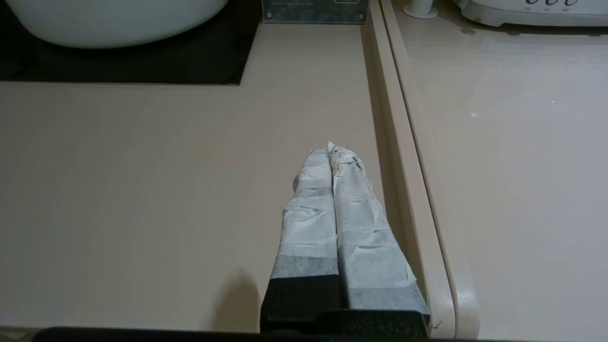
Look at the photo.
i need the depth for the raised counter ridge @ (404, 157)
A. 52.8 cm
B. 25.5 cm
B

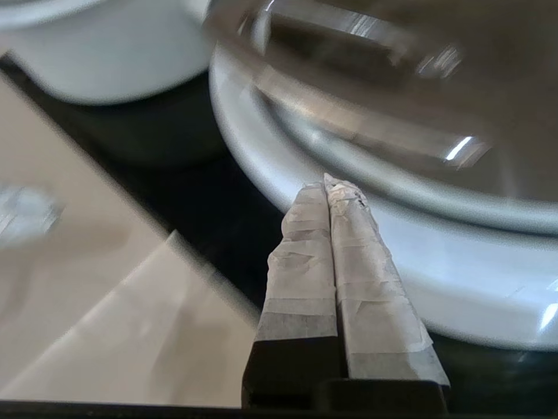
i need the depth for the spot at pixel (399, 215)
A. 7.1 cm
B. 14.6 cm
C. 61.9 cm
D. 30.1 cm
B

